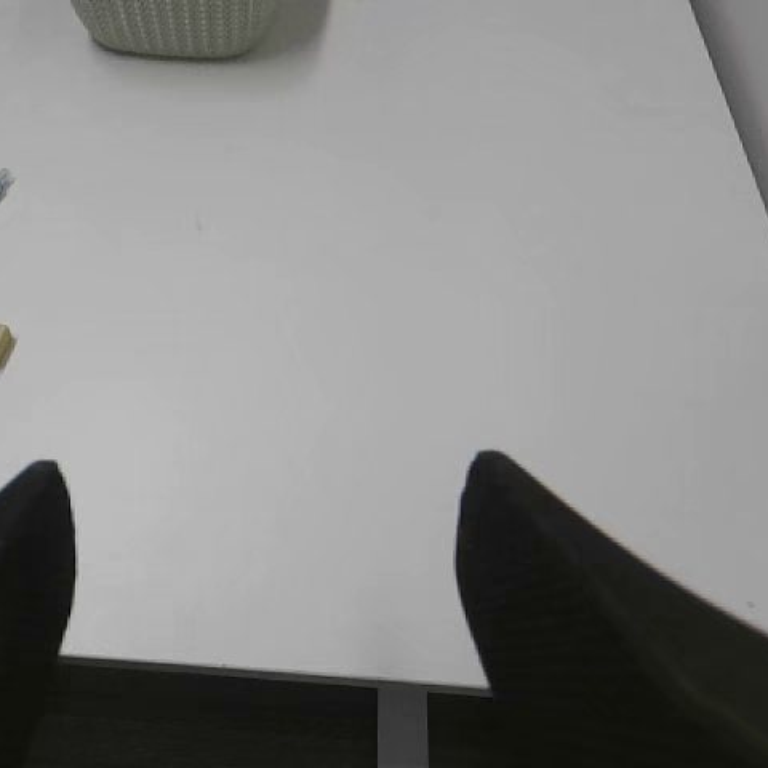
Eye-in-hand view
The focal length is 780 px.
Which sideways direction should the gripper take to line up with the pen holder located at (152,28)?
left
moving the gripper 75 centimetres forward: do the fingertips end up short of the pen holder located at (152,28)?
no
